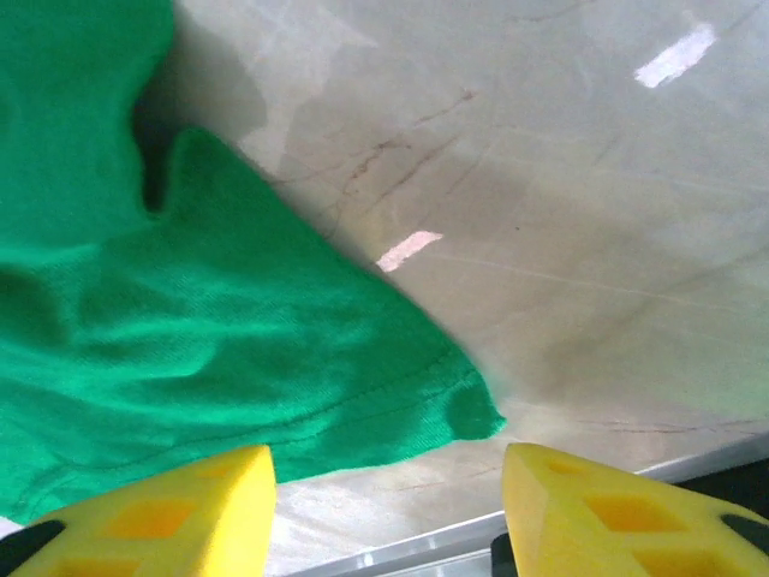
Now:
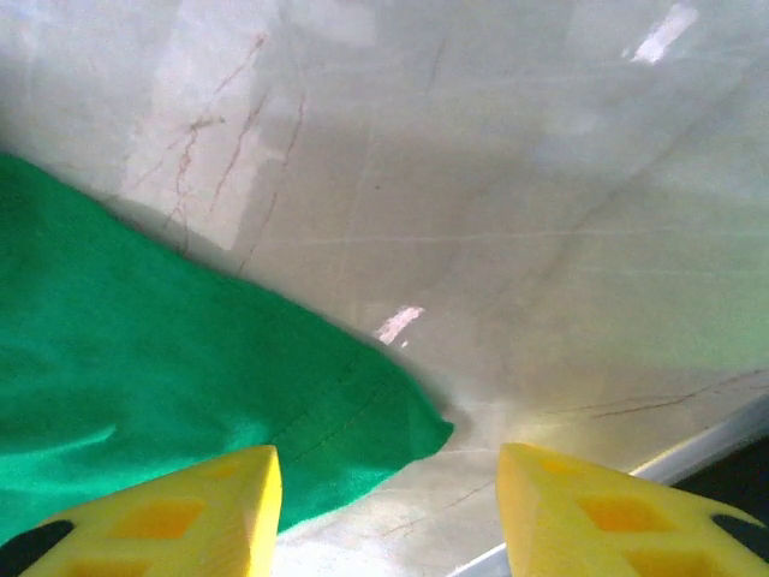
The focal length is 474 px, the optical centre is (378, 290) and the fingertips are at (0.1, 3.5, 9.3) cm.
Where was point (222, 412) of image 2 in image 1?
[309, 373]
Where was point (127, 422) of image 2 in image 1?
[217, 365]
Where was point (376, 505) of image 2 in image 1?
[408, 467]
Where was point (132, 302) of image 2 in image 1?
[270, 272]
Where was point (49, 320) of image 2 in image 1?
[190, 273]
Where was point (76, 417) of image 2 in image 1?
[173, 353]
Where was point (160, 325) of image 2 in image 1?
[286, 295]
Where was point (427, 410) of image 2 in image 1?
[488, 404]
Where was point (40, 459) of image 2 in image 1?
[123, 381]
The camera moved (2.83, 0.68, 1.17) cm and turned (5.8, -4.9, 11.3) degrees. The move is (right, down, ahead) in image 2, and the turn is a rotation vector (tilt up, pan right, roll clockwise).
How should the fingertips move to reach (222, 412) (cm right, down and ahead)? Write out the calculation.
Same point in image 1: (309, 373)
Lens distortion: small
Corrected for the turn = (309, 373) rotated by (-5.8, 4.9, -11.3) degrees = (371, 431)
Disparity in x = 371 - 222 = 149 px
Pixels from centre = 371 - 378 = -7 px
Depth = (focal length * move right - pixels from centre * move ahead) / disparity = (474 * 2.83 - (-7) * 1.17) / 149 = (1341.42 - (-8.19)) / 149 = 1349.61 / 149 = 9.1 cm
Right of the camera = (x - centre x) * depth / focal length = (222 - 378) * 9.1 / 474 = -3.0 cm
Down from the camera = (y - centre y) * depth / focal length = (412 - 290) * 9.1 / 474 = 2.3 cm
From the fingertips = (right, down, depth) - fingertips = (-3.0, 2.3, 9.1) - (0.1, 3.5, 9.3) = (-3.1, -1.2, -0.2) cm
Between the fingers? maybe
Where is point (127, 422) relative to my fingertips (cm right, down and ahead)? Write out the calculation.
Same point in image 1: (217, 365)
Lens distortion: small
Corrected for the turn = (217, 365) rotated by (-5.8, 4.9, -11.3) degrees = (280, 439)
Disparity in x = 280 - 127 = 153 px
Pixels from centre = 280 - 378 = -98 px
Depth = (focal length * move right - pixels from centre * move ahead) / disparity = (474 * 2.83 - (-98) * 1.17) / 153 = (1341.42 - (-114.66)) / 153 = 1456.08 / 153 = 9.5 cm
Right of the camera = (x - centre x) * depth / focal length = (127 - 378) * 9.5 / 474 = -5.0 cm
Down from the camera = (y - centre y) * depth / focal length = (422 - 290) * 9.5 / 474 = 2.6 cm
From the fingertips = (right, down, depth) - fingertips = (-5.0, 2.6, 9.5) - (0.1, 3.5, 9.3) = (-5.1, -0.9, 0.2) cm
Between the fingers? no
